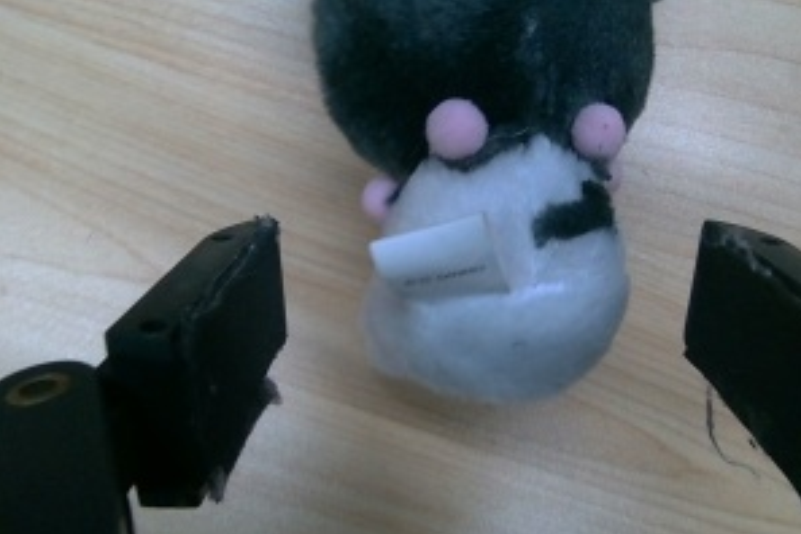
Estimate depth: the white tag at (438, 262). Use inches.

Close to 3.5 in.

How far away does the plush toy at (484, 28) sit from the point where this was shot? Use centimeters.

Looks like 10.0 cm.

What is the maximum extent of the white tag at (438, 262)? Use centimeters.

I'd put the white tag at (438, 262) at 1.8 cm.

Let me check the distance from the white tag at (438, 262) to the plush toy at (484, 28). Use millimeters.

Just about 42 mm.

